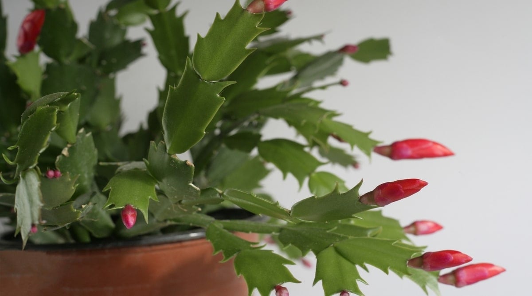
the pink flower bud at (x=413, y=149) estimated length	4.1 centimeters
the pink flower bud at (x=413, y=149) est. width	1.0 centimeters
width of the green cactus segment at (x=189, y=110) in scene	2.2 centimeters
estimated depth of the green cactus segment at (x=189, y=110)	32.8 centimeters
